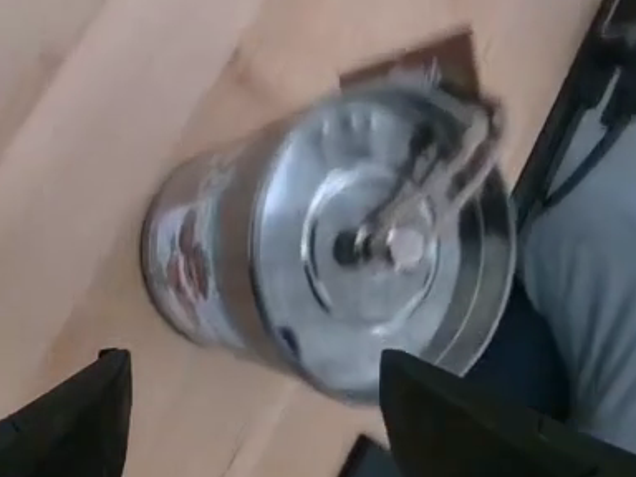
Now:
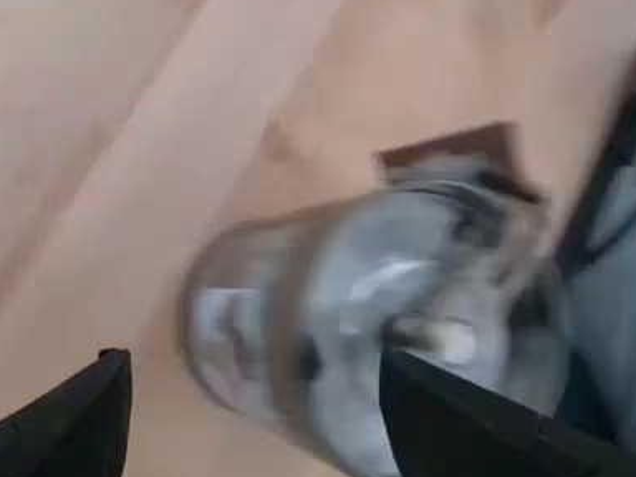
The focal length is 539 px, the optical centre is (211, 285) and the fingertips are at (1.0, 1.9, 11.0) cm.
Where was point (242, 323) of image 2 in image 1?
[199, 233]
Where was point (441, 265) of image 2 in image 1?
[397, 176]
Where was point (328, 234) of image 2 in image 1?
[283, 138]
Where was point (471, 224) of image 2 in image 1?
[429, 135]
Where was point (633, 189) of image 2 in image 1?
[589, 133]
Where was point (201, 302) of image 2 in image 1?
[160, 227]
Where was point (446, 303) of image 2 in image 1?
[401, 213]
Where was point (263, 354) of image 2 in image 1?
[214, 263]
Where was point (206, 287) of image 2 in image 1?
[165, 212]
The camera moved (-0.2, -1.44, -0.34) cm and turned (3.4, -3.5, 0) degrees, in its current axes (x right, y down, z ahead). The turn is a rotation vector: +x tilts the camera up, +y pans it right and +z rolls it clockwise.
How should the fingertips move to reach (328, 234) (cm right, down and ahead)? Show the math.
Match in image 1: (283, 138)
Lens distortion: small
Without the rotation = (283, 138) rotated by (-3.4, 3.5, 0) degrees = (316, 171)
Disparity in y = 171 − 234 = -63 px
Pixels from centre = 171 − 285 = -114 px
Depth = (focal length × move down − pixels from centre × move ahead) ÷ disparity = (539 × (-1.44) − (-114) × (-0.34)) ÷ (-63) = (-776.16 − 38.76) ÷ (-63) = -814.92 ÷ (-63) = 12.9 cm
Right of the camera = (x − centre x) × depth ÷ focal length = (328 − 211) × 12.9 ÷ 539 = 2.8 cm
Down from the camera = (y − centre y) × depth ÷ focal length = (234 − 285) × 12.9 ÷ 539 = -1.2 cm
Offset = (right, down, depth) − fingertips = (2.8, -1.2, 12.9) − (1.0, 1.9, 11.0) = (1.8, -3.1, 1.9) cm
Is that point where the fingertips would close? no
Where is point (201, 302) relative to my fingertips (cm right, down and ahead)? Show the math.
Match in image 1: (160, 227)
Lens distortion: small
Without the rotation = (160, 227) rotated by (-3.4, 3.5, 0) degrees = (193, 259)
Disparity in y = 259 − 302 = -43 px
Pixels from centre = 259 − 285 = -26 px
Depth = (focal length × move down − pixels from centre × move ahead) ÷ disparity = (539 × (-1.44) − (-26) × (-0.34)) ÷ (-43) = (-776.16 − 8.84) ÷ (-43) = -785 ÷ (-43) = 18.3 cm
Right of the camera = (x − centre x) × depth ÷ focal length = (201 − 211) × 18.3 ÷ 539 = -0.3 cm
Down from the camera = (y − centre y) × depth ÷ focal length = (302 − 285) × 18.3 ÷ 539 = 0.6 cm
Offset = (right, down, depth) − fingertips = (-0.3, 0.6, 18.3) − (1.0, 1.9, 11.0) = (-1.3, -1.3, 7.3) cm
Is that point where the fingertips would close? no
